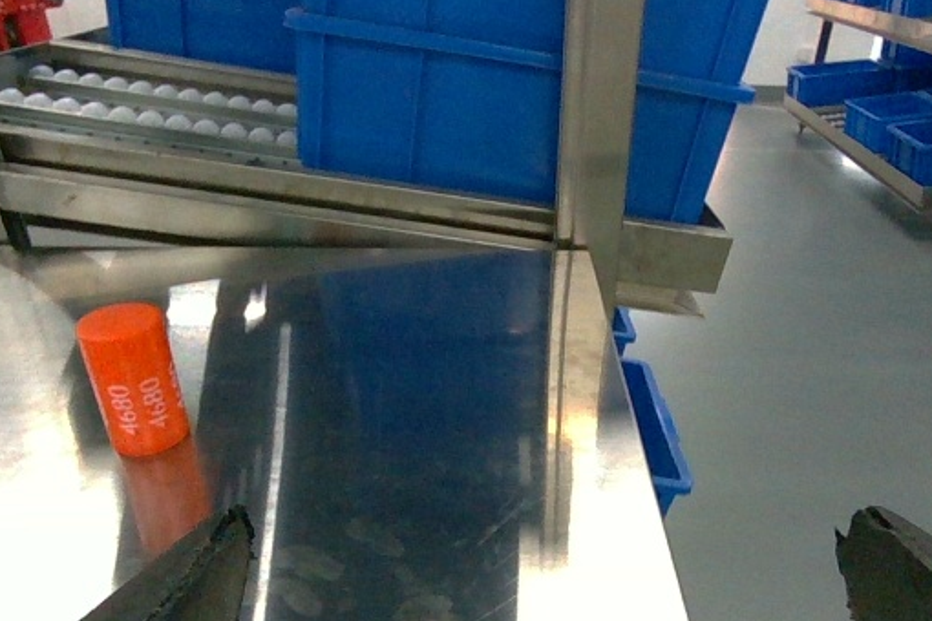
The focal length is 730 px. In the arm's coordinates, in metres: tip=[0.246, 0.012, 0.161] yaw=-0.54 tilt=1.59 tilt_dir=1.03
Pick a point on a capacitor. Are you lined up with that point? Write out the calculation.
Capacitor: pixel (136, 377)
Spot straight below the gripper: below the picture
Error right in the picture ≈ -0.206 m
Error up in the picture ≈ 0.283 m
Picture right, in the arm's axes = (cos(yaw), sin(yaw)) = (cos(-0.54), sin(-0.54)) = (0.858, -0.514)
Picture up, in the arm's axes = (-sin(yaw), cos(yaw)) = (0.514, 0.858)
Move = error right × picture right + error up × picture up = -0.206 × (0.858, -0.514) + 0.283 × (0.514, 0.858) = (-0.031, 0.349) m
New position = tip + move = (0.246, 0.012) + (-0.031, 0.349) = (0.215, 0.361) m
Distance to move = √((-0.031)² + 0.349²) = 0.350 m
Lined up (within 0.02 m)? 0.350 ≥ 0.02, so no
